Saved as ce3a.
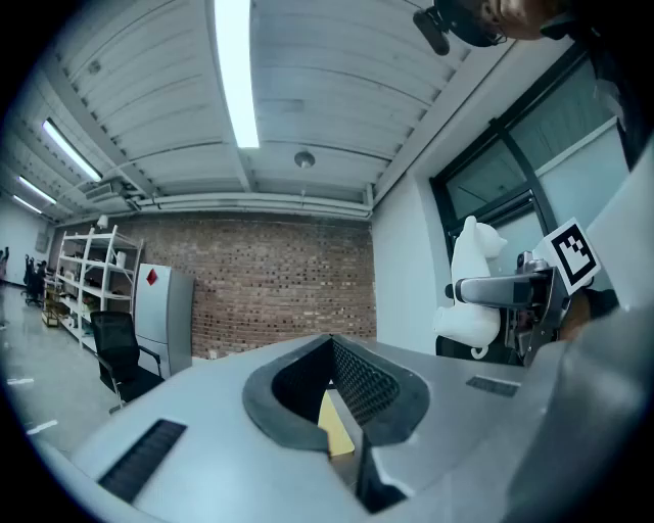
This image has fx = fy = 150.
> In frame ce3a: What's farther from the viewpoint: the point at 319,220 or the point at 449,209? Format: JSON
{"estimate": "point at 319,220"}
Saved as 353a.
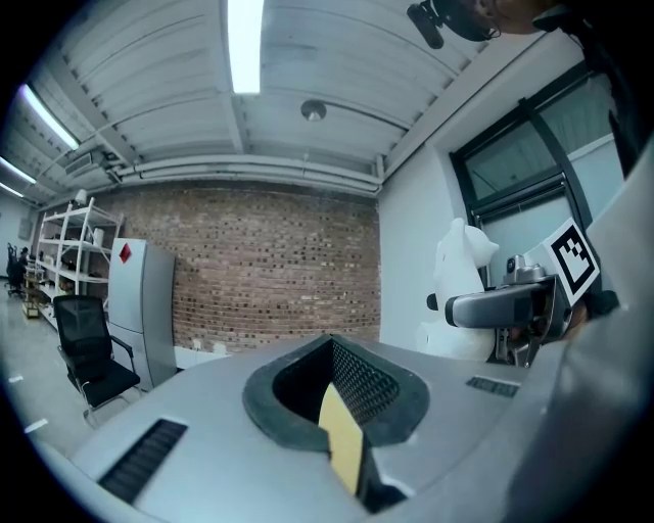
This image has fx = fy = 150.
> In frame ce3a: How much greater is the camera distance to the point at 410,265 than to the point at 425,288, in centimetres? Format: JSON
{"estimate_cm": 24}
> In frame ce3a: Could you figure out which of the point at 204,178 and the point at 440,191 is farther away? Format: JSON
{"estimate": "point at 204,178"}
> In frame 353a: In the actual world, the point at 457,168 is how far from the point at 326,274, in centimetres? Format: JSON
{"estimate_cm": 183}
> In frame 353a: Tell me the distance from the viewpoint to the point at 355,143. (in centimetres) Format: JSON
{"estimate_cm": 154}
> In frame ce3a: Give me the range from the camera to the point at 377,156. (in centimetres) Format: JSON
{"estimate_cm": 157}
